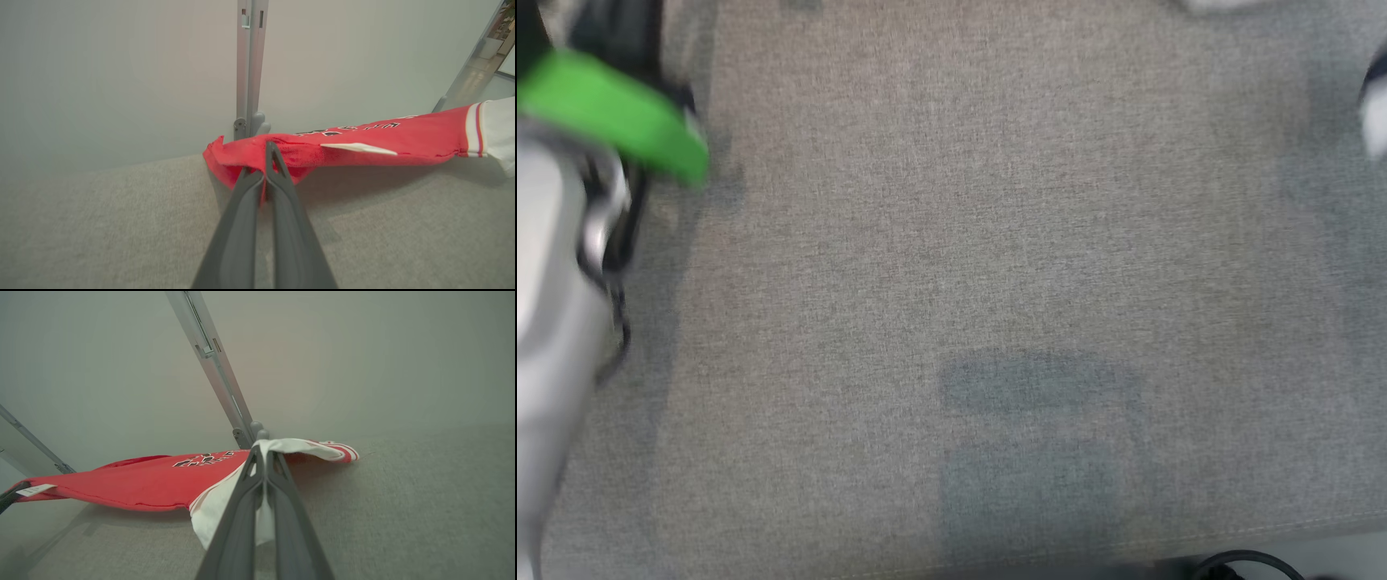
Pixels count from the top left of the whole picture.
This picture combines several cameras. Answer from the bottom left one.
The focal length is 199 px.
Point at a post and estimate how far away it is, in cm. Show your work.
Location: (213, 367)
Endpoints: (203, 370), (228, 359)
Size in the image = sqrt((228 - 203)^2 + (370 - 359)^2) = 27 px
True size ≈ 7.5 cm
Depth = focal length * true size / size in the image = 199 * 7.5 / 27 = 55.3 cm
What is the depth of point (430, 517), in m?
0.140
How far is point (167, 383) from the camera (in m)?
0.578
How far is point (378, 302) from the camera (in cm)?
38.6
